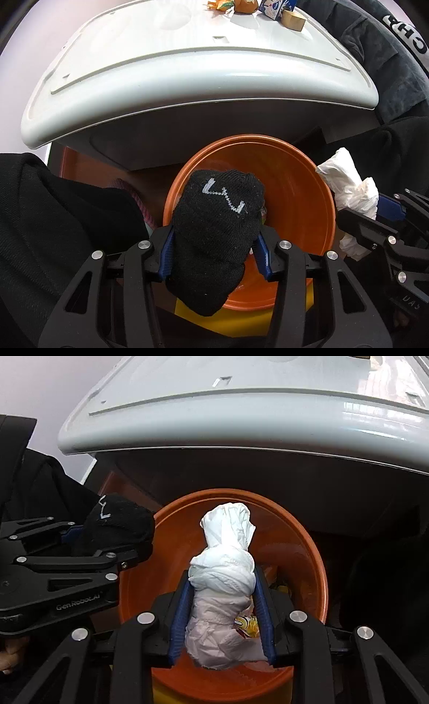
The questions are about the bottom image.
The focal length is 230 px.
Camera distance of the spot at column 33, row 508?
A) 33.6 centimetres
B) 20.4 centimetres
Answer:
B) 20.4 centimetres
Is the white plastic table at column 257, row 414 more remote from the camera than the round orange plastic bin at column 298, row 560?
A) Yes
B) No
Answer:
B) No
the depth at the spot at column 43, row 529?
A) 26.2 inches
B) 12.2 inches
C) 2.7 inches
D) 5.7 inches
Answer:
D) 5.7 inches
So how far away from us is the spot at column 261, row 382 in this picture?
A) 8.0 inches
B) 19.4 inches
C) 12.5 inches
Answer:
A) 8.0 inches
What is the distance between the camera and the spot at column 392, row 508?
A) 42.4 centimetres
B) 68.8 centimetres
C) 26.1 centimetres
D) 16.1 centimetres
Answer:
C) 26.1 centimetres
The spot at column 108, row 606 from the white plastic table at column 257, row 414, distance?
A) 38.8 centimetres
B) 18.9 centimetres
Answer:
B) 18.9 centimetres
